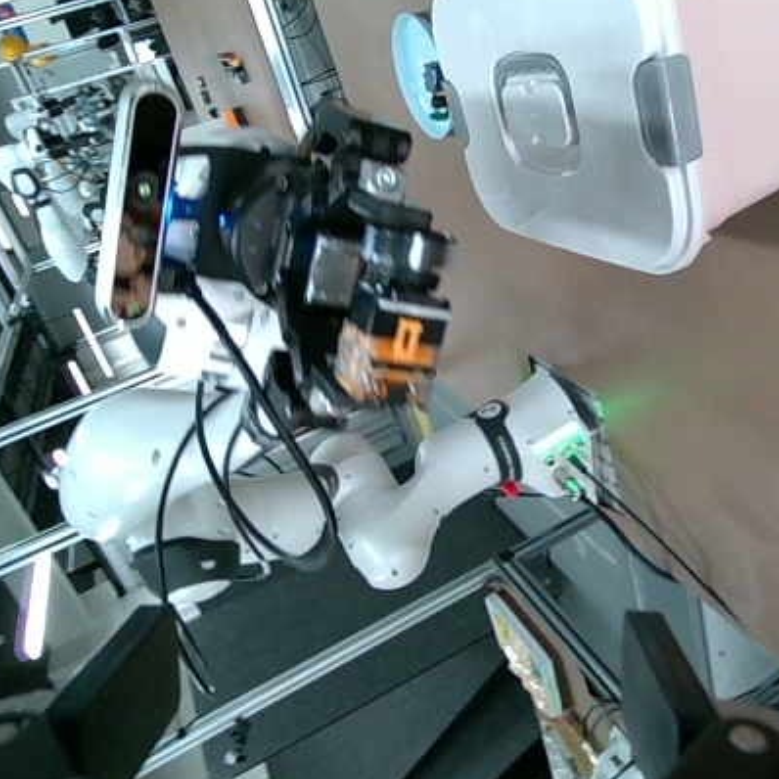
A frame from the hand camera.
(1) Robot, how far forward along the tool axis is the switch seen at x=390, y=333 from your fingertips, in centimetres? Say it as you would aloud.
Solution: seventeen centimetres
(2) Does the end effector have to travel left to line up with the switch seen at x=390, y=333?
Solution: yes
